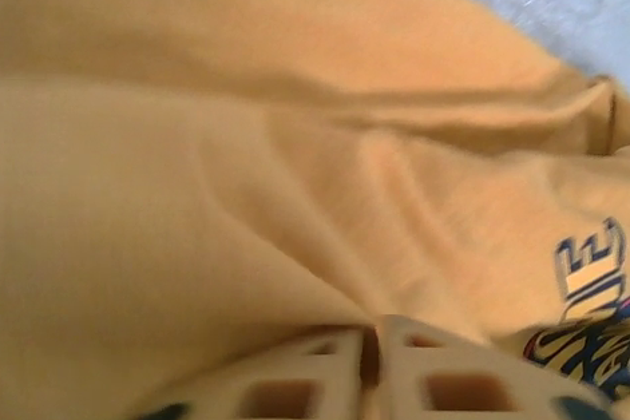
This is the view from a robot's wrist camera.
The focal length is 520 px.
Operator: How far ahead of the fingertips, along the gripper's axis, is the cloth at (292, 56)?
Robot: Looks like 3.0 in.
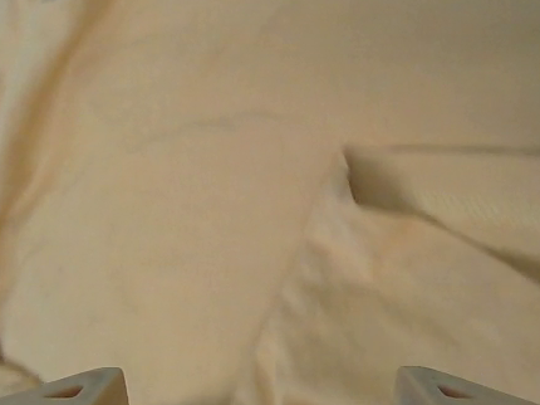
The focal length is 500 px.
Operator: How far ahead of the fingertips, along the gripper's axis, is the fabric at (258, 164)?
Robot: Looks like 4.8 in.
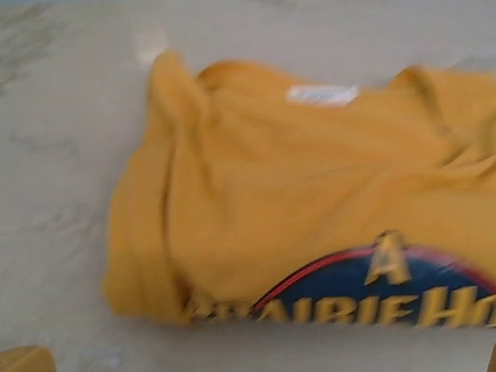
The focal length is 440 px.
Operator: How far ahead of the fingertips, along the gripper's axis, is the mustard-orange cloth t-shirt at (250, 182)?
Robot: Looks like 5.6 in.
